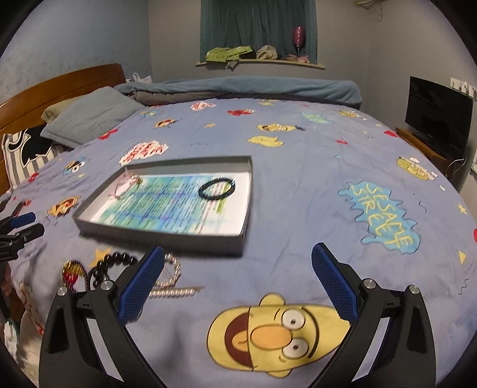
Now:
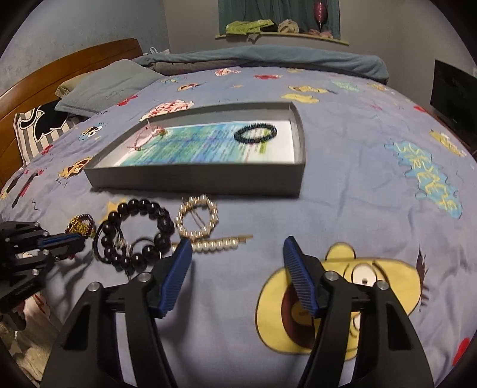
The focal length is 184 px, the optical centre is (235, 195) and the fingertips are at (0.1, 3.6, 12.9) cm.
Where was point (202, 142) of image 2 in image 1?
[171, 197]
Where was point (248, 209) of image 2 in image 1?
[203, 266]
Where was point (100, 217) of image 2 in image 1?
[89, 261]
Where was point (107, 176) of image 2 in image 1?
[93, 227]
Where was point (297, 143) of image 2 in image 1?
[248, 204]
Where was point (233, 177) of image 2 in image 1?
[190, 243]
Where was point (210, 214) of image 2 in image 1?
[175, 269]
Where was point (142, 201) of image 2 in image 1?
[124, 254]
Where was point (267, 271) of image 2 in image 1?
[215, 312]
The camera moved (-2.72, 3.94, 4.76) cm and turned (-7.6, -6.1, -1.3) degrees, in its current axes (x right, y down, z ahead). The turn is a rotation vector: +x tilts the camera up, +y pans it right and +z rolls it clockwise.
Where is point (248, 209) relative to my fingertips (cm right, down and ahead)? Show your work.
In image 1: (203, 266)
Lens distortion: too large to triangulate
Depth by eye ≈ 15.3 cm
Right of the camera = (x - centre x) × depth / focal length = (248 - 235) × 15.3 / 184 = 1.1 cm
Down from the camera = (y - centre y) × depth / focal length = (209 - 195) × 15.3 / 184 = 1.2 cm
Offset = (right, down, depth) - fingertips = (1.1, 1.2, 15.3) - (0.1, 3.6, 12.9) = (1.0, -2.4, 2.4) cm
If I closed now, would that point be between the fingertips? no
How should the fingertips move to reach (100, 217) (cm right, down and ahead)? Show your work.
In image 1: (89, 261)
Lens distortion: too large to triangulate
Depth by eye ≈ 18.4 cm
Right of the camera ≈ -17.1 cm
Down from the camera ≈ 2.7 cm
Offset = (right, down, depth) - fingertips = (-17.1, 2.7, 18.4) - (0.1, 3.6, 12.9) = (-17.2, -0.9, 5.5) cm
If I closed now, would that point be between the fingertips? no
